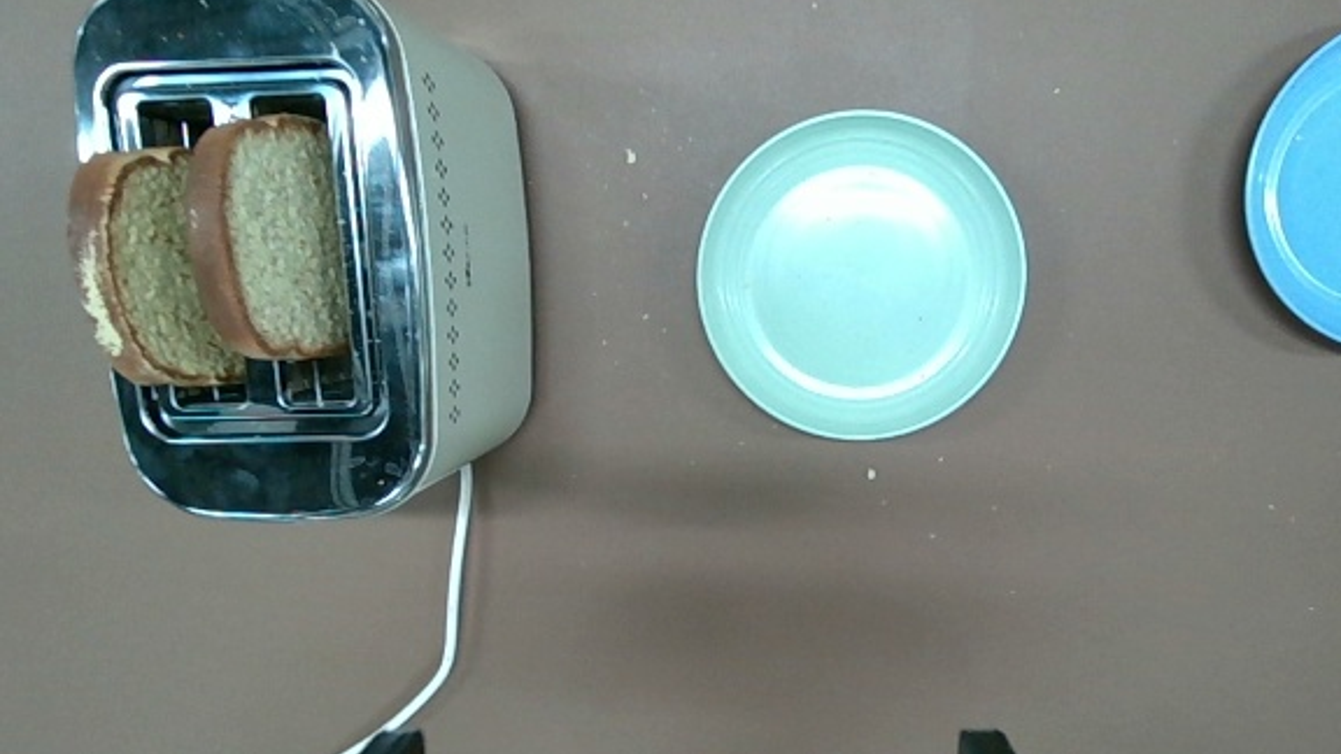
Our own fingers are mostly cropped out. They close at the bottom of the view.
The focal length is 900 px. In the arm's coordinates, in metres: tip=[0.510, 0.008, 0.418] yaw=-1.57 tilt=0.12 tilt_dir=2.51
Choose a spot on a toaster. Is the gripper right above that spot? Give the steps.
Toaster: pixel (229, 38)
Going straight down, the gripper lands at: (784, 383)
Offset right in the image ≈ -0.231 m
Offset up in the image ≈ 0.183 m
Image right, in the arm's axes = (cos(yaw), sin(yaw)) = (cos(-1.57), sin(-1.57)) = (0.001, -1.000)
Image up, in the arm's axes = (-sin(yaw), cos(yaw)) = (1.000, 0.001)
Move = offset right × image right + offset up × image up = -0.231 × (0.001, -1.000) + 0.183 × (1.000, 0.001) = (0.183, 0.231) m
Target = tip + move = (0.510, 0.008) + (0.183, 0.231) = (0.693, 0.239) m
Length of the move = √(0.183² + 0.231²) = 0.295 m
Lined up (within 0.02 m)? 0.295 ≥ 0.02, so no
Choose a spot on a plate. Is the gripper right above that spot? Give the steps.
Plate: pixel (862, 252)
Going straight down, the gripper lands at: (784, 383)
Offset right in the image ≈ 0.050 m
Offset up in the image ≈ 0.081 m
Image right, in the arm's axes = (cos(yaw), sin(yaw)) = (cos(-1.57), sin(-1.57)) = (0.001, -1.000)
Image up, in the arm's axes = (-sin(yaw), cos(yaw)) = (1.000, 0.001)
Move = offset right × image right + offset up × image up = 0.050 × (0.001, -1.000) + 0.081 × (1.000, 0.001) = (0.081, -0.050) m
Target = tip + move = (0.510, 0.008) + (0.081, -0.050) = (0.591, -0.042) m
Length of the move = √(0.081² + (-0.050)²) = 0.095 m
Lined up (within 0.02 m)? 0.095 ≥ 0.02, so no
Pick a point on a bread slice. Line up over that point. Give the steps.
Bread slice: pixel (126, 205)
Going straight down, the gripper lands at: (784, 383)
Offset right in the image ≈ -0.263 m
Offset up in the image ≈ 0.111 m
Image right, in the arm's axes = (cos(yaw), sin(yaw)) = (cos(-1.57), sin(-1.57)) = (0.001, -1.000)
Image up, in the arm's axes = (-sin(yaw), cos(yaw)) = (1.000, 0.001)
Move = offset right × image right + offset up × image up = -0.263 × (0.001, -1.000) + 0.111 × (1.000, 0.001) = (0.111, 0.263) m
Target = tip + move = (0.510, 0.008) + (0.111, 0.263) = (0.621, 0.271) m
Length of the move = √(0.111² + 0.263²) = 0.285 m
Already lined up (within 0.02 m)? 0.285 ≥ 0.02, so no
